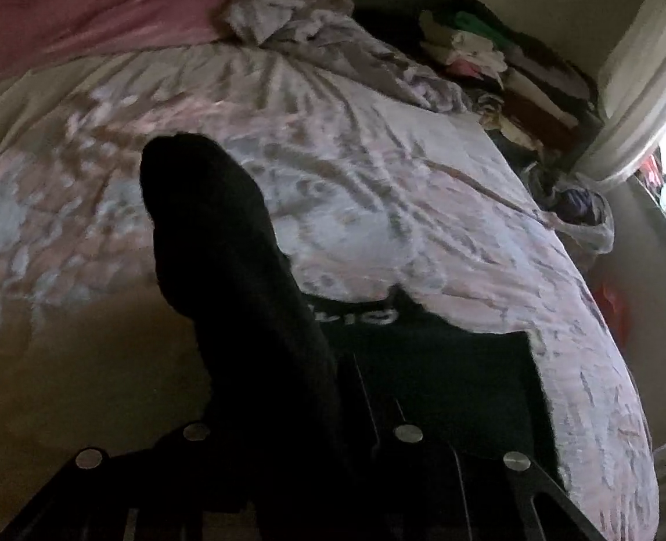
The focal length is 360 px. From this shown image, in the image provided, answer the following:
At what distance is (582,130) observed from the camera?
57.19 inches

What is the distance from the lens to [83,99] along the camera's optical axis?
1.125 ft

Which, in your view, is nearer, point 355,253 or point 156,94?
point 355,253

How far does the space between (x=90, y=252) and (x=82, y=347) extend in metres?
0.08

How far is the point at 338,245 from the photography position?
0.35 meters

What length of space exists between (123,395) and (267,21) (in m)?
0.84

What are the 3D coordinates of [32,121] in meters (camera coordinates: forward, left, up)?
(0.302, 0.373, 0.196)

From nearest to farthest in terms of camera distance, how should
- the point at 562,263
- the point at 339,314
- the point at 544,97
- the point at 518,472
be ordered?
the point at 518,472
the point at 339,314
the point at 562,263
the point at 544,97

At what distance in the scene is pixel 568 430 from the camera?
31.7cm

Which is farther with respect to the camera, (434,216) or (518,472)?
(434,216)

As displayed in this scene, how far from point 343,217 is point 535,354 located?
28.2 centimetres

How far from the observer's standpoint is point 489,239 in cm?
51.2

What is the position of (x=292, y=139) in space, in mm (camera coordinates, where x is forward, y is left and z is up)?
(453, 52, 175)

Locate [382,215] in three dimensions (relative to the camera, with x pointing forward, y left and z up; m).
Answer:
(0.419, -0.059, 0.066)

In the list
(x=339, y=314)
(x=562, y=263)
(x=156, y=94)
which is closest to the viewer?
(x=339, y=314)

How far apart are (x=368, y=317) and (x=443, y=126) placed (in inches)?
28.03

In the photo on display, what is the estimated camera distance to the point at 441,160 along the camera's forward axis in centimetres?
65.9

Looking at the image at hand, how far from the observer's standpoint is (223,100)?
0.48m

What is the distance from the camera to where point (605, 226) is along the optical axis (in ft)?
4.15

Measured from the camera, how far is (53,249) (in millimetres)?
215

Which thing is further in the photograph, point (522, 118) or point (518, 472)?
point (522, 118)

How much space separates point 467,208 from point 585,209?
3.913ft

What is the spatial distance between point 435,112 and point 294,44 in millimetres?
407
